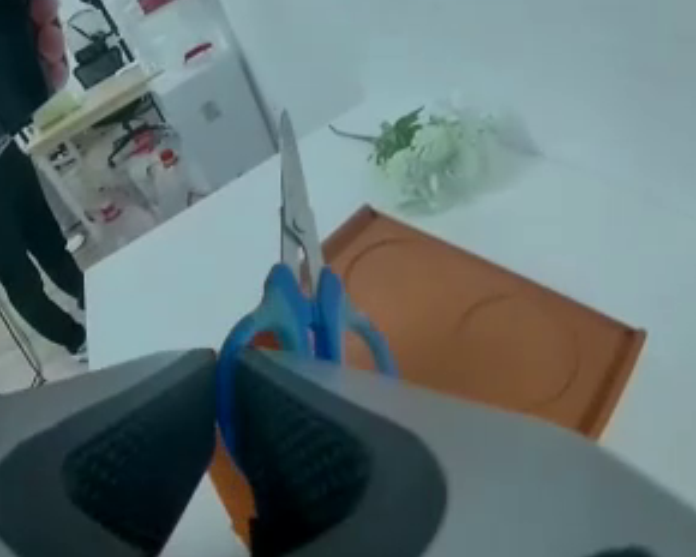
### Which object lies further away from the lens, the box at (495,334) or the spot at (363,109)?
The spot at (363,109), it's more distant.

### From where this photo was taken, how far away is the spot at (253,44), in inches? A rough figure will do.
It's roughly 33in from the lens.

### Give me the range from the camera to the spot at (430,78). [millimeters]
Its depth is about 495mm.

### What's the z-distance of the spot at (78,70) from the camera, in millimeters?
That's 2449mm.

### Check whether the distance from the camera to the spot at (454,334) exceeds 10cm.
Yes.

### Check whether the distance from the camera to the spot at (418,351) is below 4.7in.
No.

